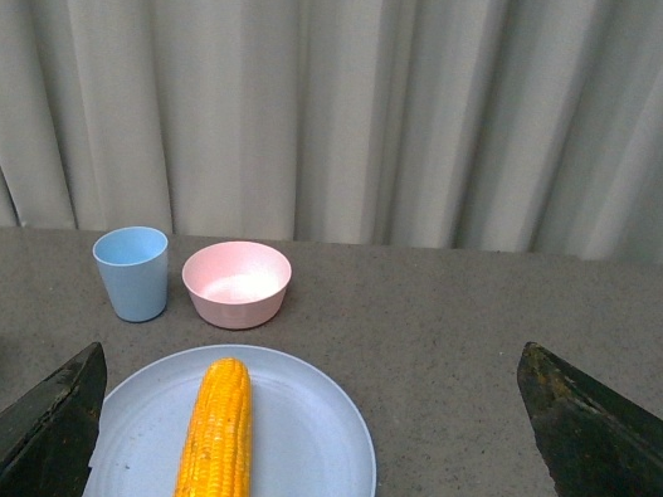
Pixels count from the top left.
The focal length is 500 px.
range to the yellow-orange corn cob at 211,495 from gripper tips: 10.3 in.
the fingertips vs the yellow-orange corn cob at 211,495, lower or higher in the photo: Higher.
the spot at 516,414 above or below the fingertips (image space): Below.
